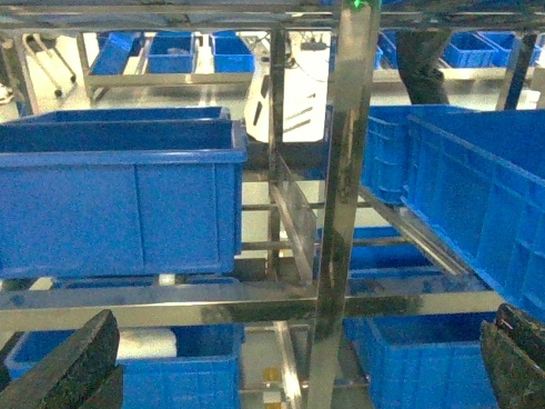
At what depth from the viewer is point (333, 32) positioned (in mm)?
448

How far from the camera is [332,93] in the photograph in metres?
0.46

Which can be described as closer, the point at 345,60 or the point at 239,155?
the point at 345,60

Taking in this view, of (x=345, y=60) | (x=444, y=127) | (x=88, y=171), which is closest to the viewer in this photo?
(x=345, y=60)

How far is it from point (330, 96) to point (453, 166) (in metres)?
0.29

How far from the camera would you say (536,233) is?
19.22 inches

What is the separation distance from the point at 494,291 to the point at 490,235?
0.09 metres

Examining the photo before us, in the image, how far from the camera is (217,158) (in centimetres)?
56.0

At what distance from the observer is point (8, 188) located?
0.55 metres

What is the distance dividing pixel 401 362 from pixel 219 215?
48.8 centimetres

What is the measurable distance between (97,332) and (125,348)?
2.596 feet

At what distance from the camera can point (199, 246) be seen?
603 millimetres

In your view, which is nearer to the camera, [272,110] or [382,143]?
[382,143]

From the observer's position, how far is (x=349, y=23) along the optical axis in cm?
42.0

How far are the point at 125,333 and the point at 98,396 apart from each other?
81.8cm

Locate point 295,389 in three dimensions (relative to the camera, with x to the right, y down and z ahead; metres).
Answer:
(0.055, 0.442, 1.064)

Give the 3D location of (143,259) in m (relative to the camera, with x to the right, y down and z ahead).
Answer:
(-0.173, 0.074, 0.603)

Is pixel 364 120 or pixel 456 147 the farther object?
pixel 456 147

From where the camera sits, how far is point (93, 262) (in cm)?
59.8

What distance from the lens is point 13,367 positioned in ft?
2.60

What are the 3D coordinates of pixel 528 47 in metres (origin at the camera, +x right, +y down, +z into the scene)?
(0.646, -0.397, 1.143)

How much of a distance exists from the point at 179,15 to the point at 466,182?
1.695 feet

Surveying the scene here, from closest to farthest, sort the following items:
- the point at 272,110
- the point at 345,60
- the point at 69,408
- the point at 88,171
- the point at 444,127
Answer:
the point at 69,408, the point at 345,60, the point at 88,171, the point at 444,127, the point at 272,110
